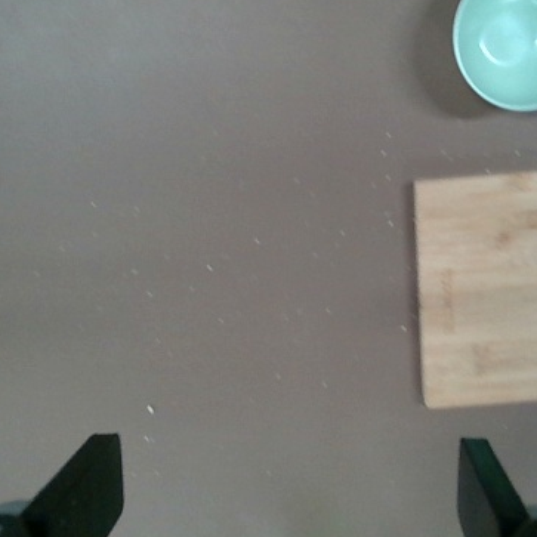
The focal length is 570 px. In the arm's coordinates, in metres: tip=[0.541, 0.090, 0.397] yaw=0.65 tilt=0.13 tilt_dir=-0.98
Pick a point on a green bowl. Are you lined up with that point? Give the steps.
Green bowl: at (528, 18)
Spot straight below the gripper: (320, 206)
Error right in the picture ~ 0.181 m
Error up in the picture ~ 0.166 m
Picture right, in the arm's axes = (cos(yaw), sin(yaw)) = (cos(0.65), sin(0.65)) = (0.796, 0.605)
Picture up, in the arm's axes = (-sin(yaw), cos(yaw)) = (-0.605, 0.796)
Move = error right * picture right + error up * picture up = 0.181 * (0.796, 0.605) + 0.166 * (-0.605, 0.796) = (0.044, 0.242) m
Target = tip + move = (0.541, 0.090) + (0.044, 0.242) = (0.585, 0.332) m
Length of the move = sqrt(0.044**2 + 0.242**2) = 0.246 m
Lined up (within 0.02 m)? 0.246 >= 0.02, so no
